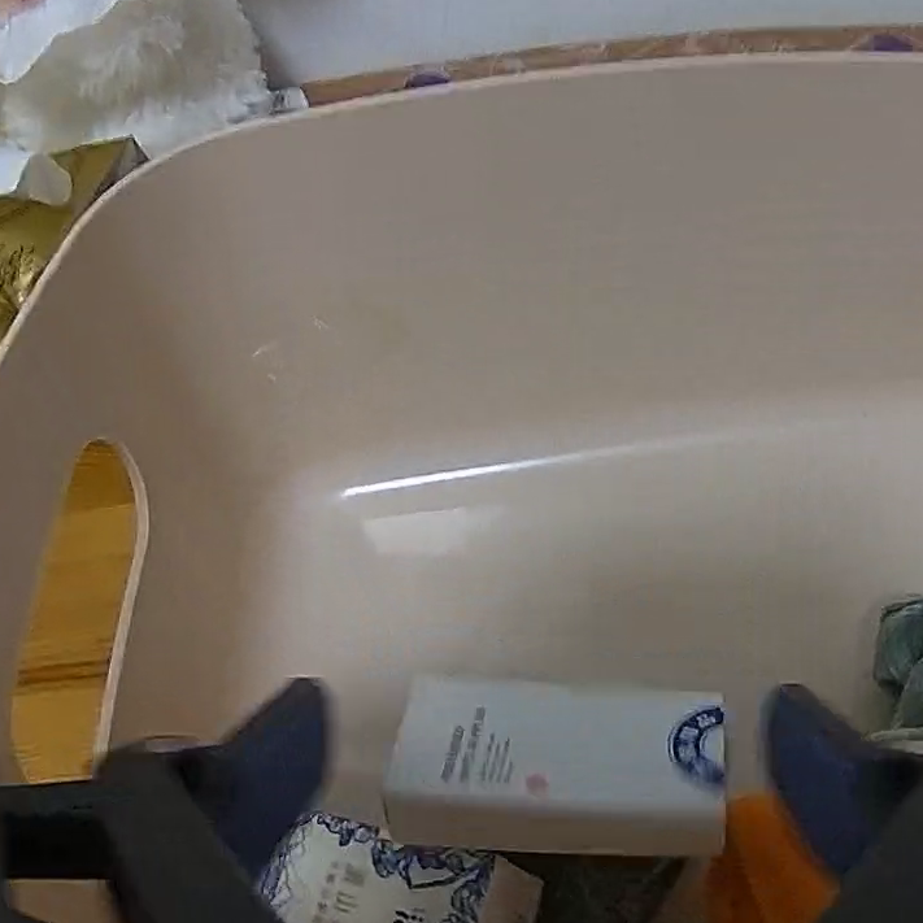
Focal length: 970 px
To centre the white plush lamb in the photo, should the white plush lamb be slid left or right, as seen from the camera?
Right.
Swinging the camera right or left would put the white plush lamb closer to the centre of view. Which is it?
Left.
